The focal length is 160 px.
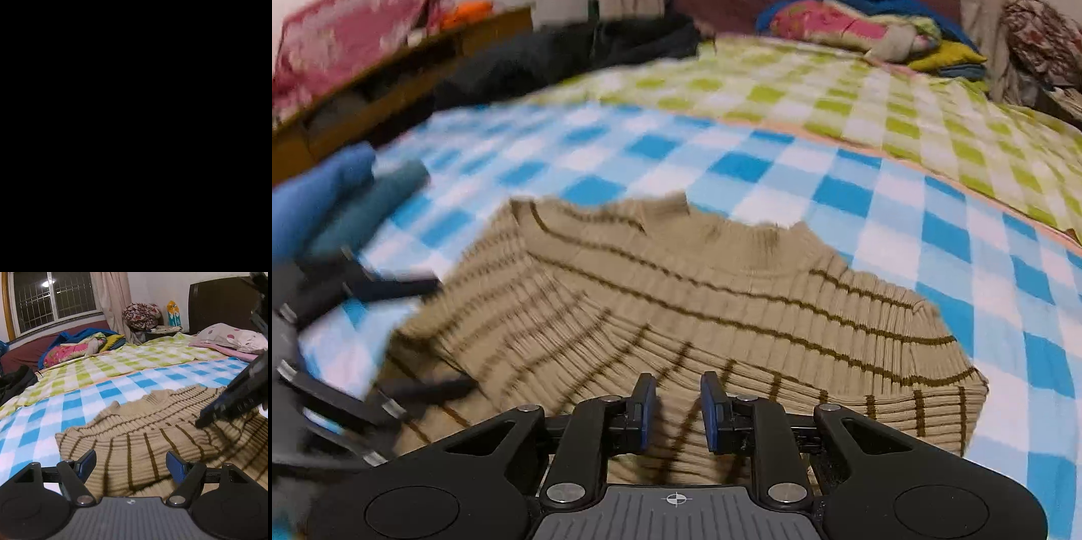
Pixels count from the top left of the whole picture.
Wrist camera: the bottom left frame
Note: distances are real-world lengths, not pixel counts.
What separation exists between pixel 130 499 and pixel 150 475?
4.63 inches

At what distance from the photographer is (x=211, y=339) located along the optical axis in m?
0.842

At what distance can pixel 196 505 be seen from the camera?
51 mm

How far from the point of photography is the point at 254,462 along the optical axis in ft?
0.540

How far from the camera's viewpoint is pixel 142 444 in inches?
8.15

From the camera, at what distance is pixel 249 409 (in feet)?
0.435

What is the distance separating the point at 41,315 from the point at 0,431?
2.257 metres

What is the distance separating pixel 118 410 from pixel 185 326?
1.772 meters

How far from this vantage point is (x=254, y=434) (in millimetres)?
207

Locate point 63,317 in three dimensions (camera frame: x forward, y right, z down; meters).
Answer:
(1.904, -1.031, -1.342)

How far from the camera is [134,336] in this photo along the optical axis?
2.030 m

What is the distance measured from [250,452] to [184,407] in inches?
6.35

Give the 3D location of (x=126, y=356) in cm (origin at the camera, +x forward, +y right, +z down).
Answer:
(87.1, -4.0, -28.3)

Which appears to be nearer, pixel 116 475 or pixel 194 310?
pixel 116 475

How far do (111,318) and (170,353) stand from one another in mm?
1503

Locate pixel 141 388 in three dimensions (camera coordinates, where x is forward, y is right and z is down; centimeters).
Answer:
(44.5, 2.1, -5.0)

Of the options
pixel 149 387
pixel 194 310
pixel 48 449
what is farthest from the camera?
pixel 194 310

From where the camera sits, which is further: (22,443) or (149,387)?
(149,387)

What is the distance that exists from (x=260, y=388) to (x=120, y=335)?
1.866 meters

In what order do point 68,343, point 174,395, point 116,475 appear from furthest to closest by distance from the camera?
1. point 68,343
2. point 174,395
3. point 116,475

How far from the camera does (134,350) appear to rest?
991 millimetres

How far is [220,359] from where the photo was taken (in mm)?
697

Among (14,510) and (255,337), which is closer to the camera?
(14,510)
